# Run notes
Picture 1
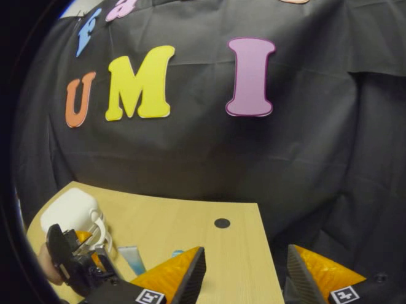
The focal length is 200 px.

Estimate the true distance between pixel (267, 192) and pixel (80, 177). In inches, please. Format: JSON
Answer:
{"estimate_in": 36.7}
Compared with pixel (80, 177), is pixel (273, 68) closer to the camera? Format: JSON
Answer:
{"estimate": true}
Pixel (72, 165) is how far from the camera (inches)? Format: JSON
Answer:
{"estimate_in": 35.6}
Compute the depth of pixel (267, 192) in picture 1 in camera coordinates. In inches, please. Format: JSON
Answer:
{"estimate_in": 30.5}
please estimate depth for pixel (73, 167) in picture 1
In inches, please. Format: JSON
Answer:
{"estimate_in": 35.6}
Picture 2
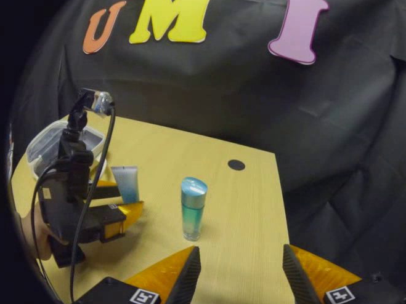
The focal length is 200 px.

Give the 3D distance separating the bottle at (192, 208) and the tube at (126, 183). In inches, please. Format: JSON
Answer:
{"estimate_in": 4.9}
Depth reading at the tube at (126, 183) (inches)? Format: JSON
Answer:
{"estimate_in": 13.0}
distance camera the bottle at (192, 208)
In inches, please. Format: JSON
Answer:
{"estimate_in": 12.1}
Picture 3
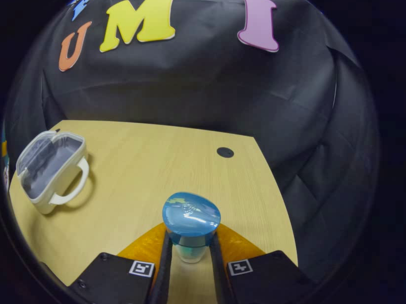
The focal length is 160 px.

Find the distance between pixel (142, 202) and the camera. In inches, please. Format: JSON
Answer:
{"estimate_in": 11.9}
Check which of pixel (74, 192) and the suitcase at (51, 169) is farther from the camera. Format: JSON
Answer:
{"estimate": "suitcase at (51, 169)"}
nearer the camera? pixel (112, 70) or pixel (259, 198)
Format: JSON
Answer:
{"estimate": "pixel (259, 198)"}
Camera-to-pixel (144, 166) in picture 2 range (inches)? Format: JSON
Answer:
{"estimate_in": 22.3}
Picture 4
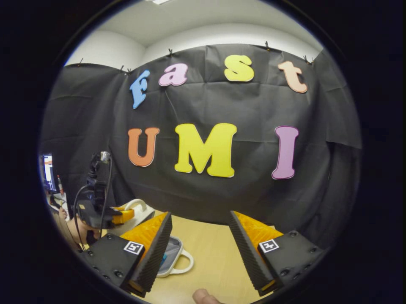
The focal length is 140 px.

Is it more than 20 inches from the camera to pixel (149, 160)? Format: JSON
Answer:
{"estimate": true}
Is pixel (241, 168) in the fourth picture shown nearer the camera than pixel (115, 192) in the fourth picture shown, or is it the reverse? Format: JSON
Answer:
{"estimate": "pixel (241, 168) in the fourth picture shown"}
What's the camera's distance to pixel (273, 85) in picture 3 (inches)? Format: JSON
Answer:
{"estimate_in": 21.2}
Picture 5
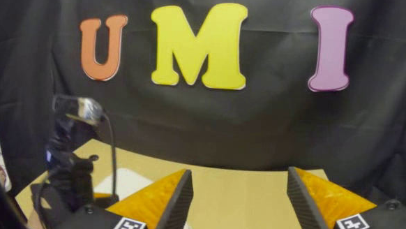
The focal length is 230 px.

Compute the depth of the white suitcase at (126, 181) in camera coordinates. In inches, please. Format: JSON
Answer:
{"estimate_in": 31.2}
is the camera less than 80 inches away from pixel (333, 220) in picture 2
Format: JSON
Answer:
{"estimate": true}
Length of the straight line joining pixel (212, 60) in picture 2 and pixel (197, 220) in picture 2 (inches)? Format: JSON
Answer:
{"estimate_in": 22.8}
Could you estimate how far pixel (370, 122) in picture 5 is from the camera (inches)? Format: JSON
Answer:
{"estimate_in": 27.2}
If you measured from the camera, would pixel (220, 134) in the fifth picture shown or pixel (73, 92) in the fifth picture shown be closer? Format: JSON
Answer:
{"estimate": "pixel (220, 134) in the fifth picture shown"}
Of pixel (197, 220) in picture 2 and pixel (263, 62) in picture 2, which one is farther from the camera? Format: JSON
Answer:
{"estimate": "pixel (263, 62) in picture 2"}
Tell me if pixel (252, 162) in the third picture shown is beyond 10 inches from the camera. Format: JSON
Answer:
{"estimate": true}
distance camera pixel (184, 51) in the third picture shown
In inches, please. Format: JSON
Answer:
{"estimate_in": 18.5}
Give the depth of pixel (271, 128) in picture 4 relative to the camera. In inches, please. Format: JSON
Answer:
{"estimate_in": 25.7}
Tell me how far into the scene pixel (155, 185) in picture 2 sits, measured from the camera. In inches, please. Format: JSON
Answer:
{"estimate_in": 19.7}
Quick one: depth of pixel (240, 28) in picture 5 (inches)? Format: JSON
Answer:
{"estimate_in": 26.8}
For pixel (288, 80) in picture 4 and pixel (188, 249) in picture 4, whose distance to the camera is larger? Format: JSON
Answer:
{"estimate": "pixel (288, 80) in picture 4"}
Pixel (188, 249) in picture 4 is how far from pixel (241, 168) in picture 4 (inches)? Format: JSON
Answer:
{"estimate_in": 21.6}
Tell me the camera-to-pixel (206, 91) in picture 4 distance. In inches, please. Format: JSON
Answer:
{"estimate_in": 29.9}
